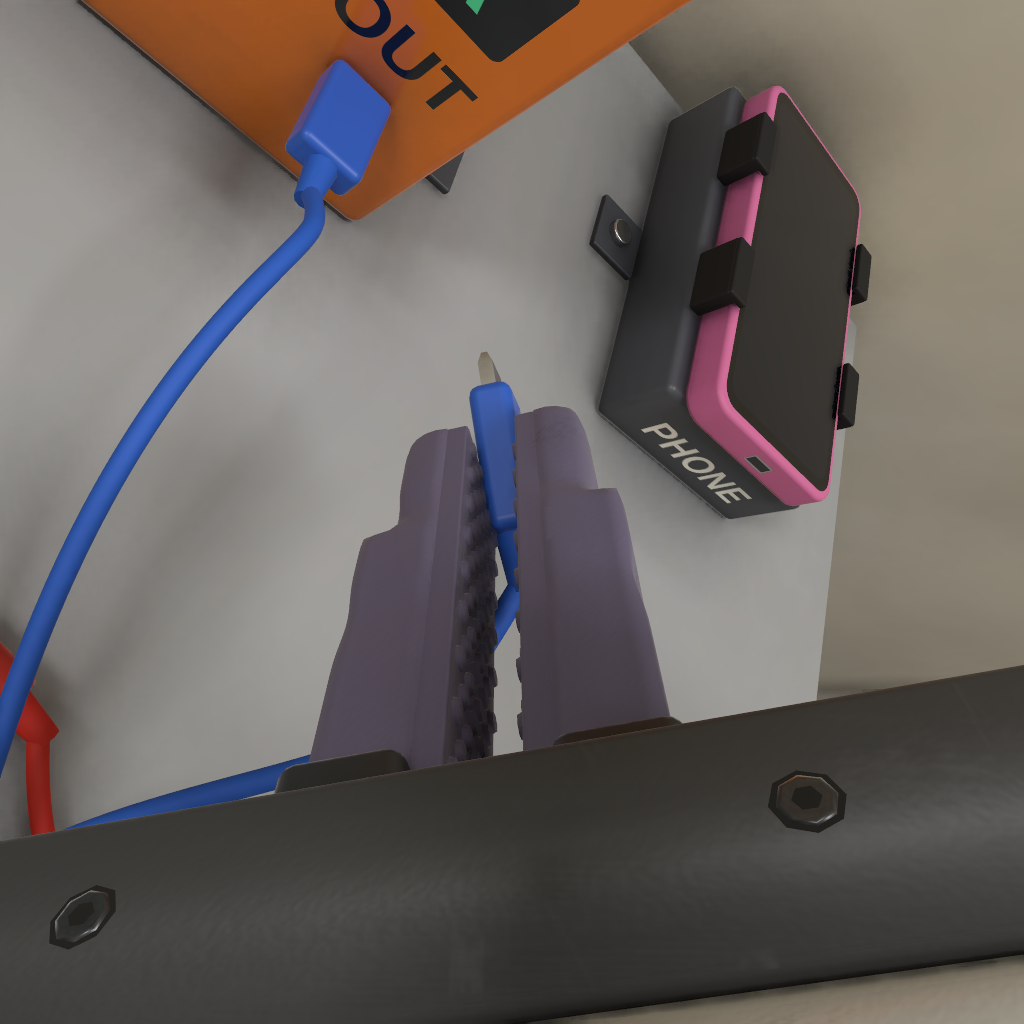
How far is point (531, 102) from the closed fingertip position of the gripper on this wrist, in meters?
0.09

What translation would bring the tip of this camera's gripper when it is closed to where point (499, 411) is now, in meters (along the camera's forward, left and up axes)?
(-0.002, 0.001, 0.010)

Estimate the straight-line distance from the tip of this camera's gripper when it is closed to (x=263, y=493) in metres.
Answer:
0.09

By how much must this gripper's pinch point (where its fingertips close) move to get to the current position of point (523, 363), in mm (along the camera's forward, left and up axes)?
(135, -5, 40)

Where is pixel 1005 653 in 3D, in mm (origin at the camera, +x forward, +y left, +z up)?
(822, -452, -130)

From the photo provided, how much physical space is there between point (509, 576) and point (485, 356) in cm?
3.9

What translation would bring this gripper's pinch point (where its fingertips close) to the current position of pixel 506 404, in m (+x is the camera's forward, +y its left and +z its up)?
(-0.002, 0.000, 0.011)

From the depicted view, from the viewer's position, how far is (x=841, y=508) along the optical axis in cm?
66.6

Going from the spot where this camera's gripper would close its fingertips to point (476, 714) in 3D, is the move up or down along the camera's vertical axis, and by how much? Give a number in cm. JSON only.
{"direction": "down", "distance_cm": 3.0}

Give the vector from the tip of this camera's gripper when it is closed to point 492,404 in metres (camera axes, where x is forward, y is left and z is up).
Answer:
(-0.002, 0.002, 0.011)

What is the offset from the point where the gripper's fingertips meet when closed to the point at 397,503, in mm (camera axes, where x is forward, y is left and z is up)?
(92, 30, -5)

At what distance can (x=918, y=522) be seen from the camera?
65.7 cm

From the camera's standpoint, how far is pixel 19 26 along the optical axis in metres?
0.19

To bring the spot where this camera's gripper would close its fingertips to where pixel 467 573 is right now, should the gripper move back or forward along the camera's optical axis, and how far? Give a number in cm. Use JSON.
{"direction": "back", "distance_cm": 3.7}

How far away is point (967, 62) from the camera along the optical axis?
34.7 cm

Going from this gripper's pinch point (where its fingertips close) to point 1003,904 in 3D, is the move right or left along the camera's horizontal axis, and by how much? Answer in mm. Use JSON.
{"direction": "right", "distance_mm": 28}

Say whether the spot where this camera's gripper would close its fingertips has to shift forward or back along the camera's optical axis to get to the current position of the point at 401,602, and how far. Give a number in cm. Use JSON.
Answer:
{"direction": "back", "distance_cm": 4.4}

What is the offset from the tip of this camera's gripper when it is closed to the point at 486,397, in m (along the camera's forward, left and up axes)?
(-0.001, 0.003, 0.012)
